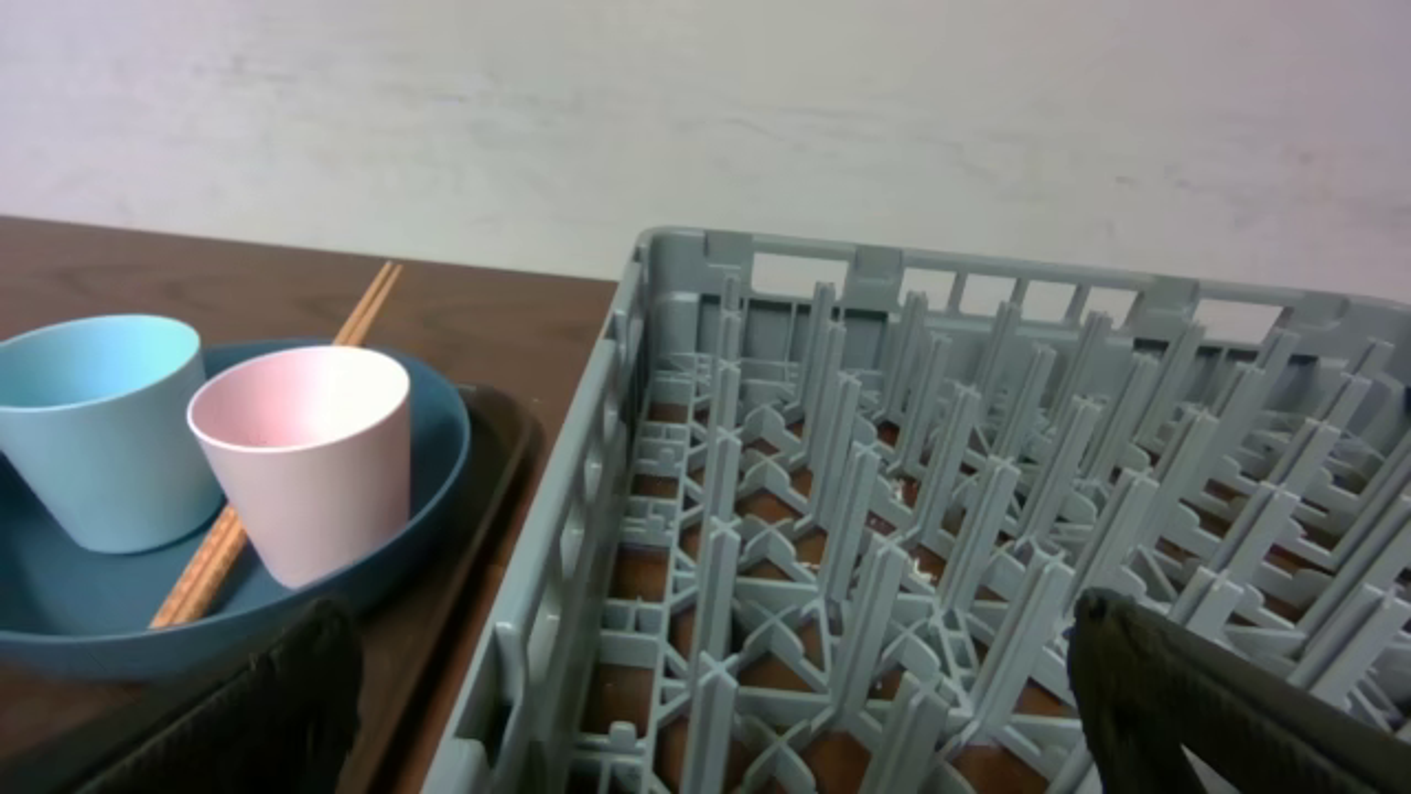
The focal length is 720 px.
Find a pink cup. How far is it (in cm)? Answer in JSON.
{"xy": [300, 417], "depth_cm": 30.4}
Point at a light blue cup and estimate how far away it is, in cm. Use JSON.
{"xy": [100, 373], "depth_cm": 30.3}
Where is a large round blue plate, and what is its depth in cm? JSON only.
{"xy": [80, 596], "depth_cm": 28.6}
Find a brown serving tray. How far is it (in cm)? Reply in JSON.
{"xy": [47, 704], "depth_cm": 25.1}
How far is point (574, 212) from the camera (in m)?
0.579
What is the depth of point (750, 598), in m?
0.302
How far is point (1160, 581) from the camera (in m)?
0.329
